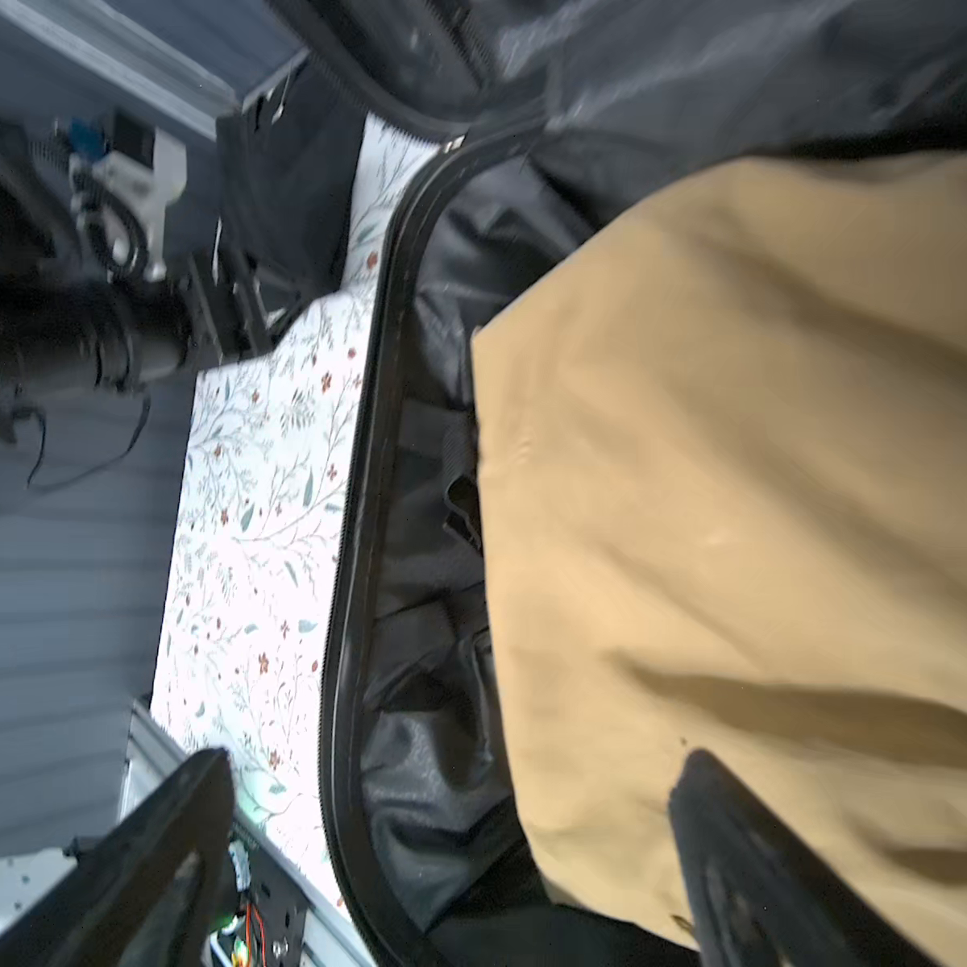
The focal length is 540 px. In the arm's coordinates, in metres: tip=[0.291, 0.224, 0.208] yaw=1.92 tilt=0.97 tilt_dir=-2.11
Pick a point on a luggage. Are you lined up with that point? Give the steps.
Luggage: pixel (574, 102)
Spot straight below the gripper: (712, 686)
Offset right in the image ≈ -0.004 m
Offset up in the image ≈ 0.192 m
Image right, in the arm's axes = (cos(yaw), sin(yaw)) = (cos(1.92), sin(1.92)) = (-0.342, 0.940)
Image up, in the arm's axes = (-sin(yaw), cos(yaw)) = (-0.940, -0.342)
Move = offset right * image right + offset up * image up = -0.004 * (-0.342, 0.940) + 0.192 * (-0.940, -0.342) = (-0.179, -0.069) m
Target = tip + move = (0.291, 0.224) + (-0.179, -0.069) = (0.112, 0.155) m
Distance to move = sqrt((-0.179)^2 + (-0.069)^2) = 0.192 m
Lined up (within 0.02 m)? 0.192 >= 0.02, so no
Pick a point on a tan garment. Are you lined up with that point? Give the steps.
Tan garment: pixel (870, 532)
Spot straight below the gripper: (712, 686)
Offset right in the image ≈ 0.055 m
Offset up in the image ≈ 0.047 m
Image right, in the arm's axes = (cos(yaw), sin(yaw)) = (cos(1.92), sin(1.92)) = (-0.342, 0.940)
Image up, in the arm's axes = (-sin(yaw), cos(yaw)) = (-0.940, -0.342)
Move = offset right * image right + offset up * image up = 0.055 * (-0.342, 0.940) + 0.047 * (-0.940, -0.342) = (-0.063, 0.036) m
Target = tip + move = (0.291, 0.224) + (-0.063, 0.036) = (0.228, 0.260) m
Distance to move = sqrt((-0.063)^2 + 0.036^2) = 0.073 m
Lined up (within 0.02 m)? 0.073 >= 0.02, so no
